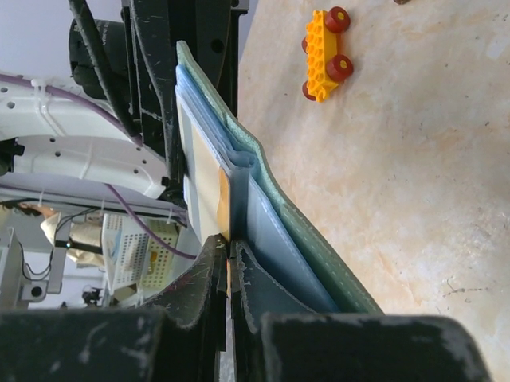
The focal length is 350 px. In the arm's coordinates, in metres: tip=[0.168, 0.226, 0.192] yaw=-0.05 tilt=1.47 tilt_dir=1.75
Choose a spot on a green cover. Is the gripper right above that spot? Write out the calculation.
Green cover: at (343, 286)
Going straight down, the gripper lands at: (493, 277)
Offset right in the image: about 0.062 m (measured in the arm's xy plane; from this camera angle, the point appears left of the landing spot)
Offset up in the image: about -0.030 m
Image right, in the arm's axes = (cos(yaw), sin(yaw)) = (cos(-0.05), sin(-0.05)) = (0.999, -0.050)
Image up, in the arm's axes = (-sin(yaw), cos(yaw)) = (0.050, 0.999)
Move = offset right * image right + offset up * image up = 0.062 * (0.999, -0.050) + (-0.030) * (0.050, 0.999) = (0.060, -0.033) m
New position = tip + move = (0.168, 0.226) + (0.060, -0.033) = (0.228, 0.193) m
Length of the move = sqrt(0.060^2 + (-0.033)^2) = 0.068 m
Lined up (within 0.02 m)? 0.068 >= 0.02, so no
